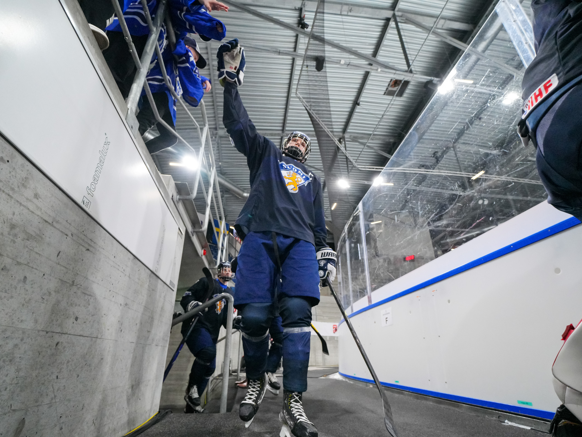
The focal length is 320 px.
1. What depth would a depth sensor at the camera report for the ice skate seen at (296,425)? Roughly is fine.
142 cm
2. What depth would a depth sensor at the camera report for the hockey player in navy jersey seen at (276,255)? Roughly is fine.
180 cm
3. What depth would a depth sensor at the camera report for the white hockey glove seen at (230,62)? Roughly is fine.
199 cm
